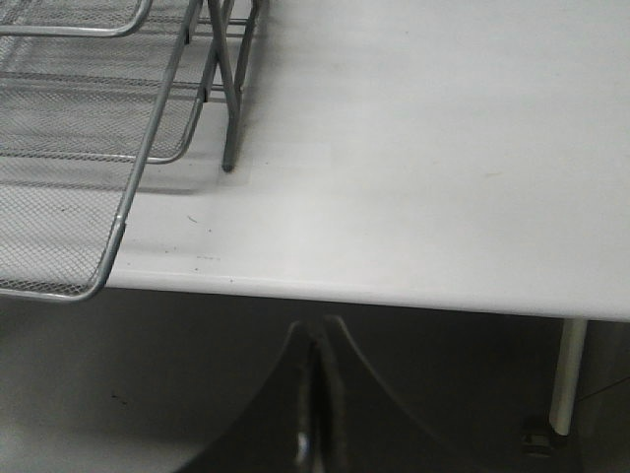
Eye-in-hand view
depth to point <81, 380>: 1.072 meters
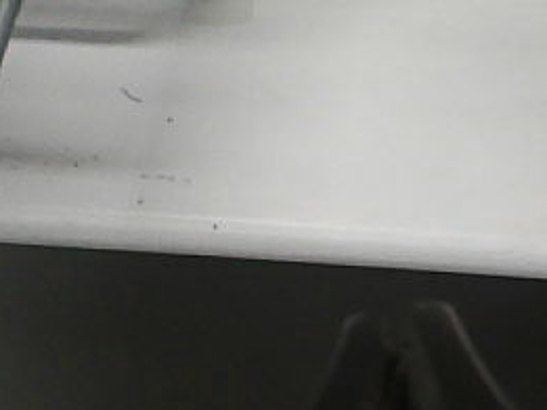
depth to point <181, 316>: 1.014 meters
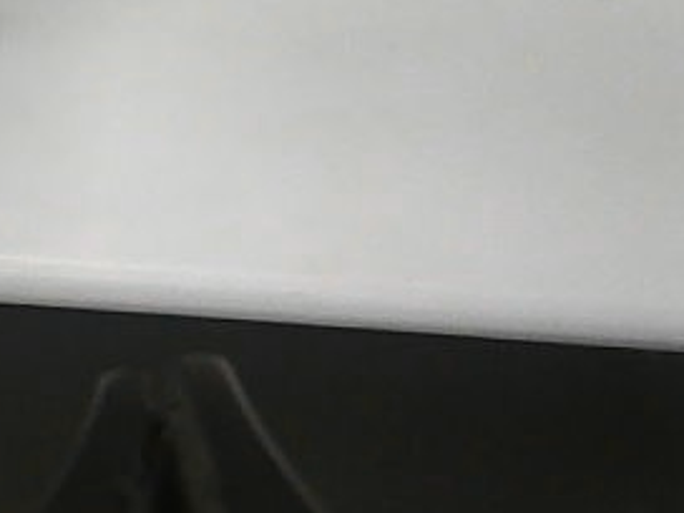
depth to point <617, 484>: 1.069 meters
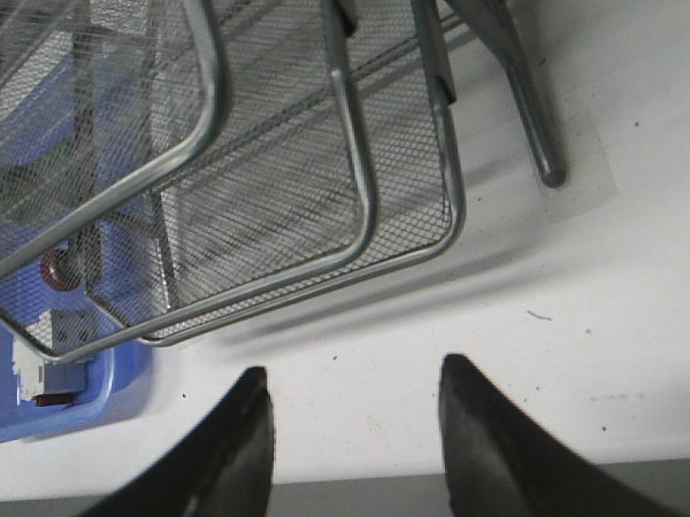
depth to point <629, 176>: 0.230 meters
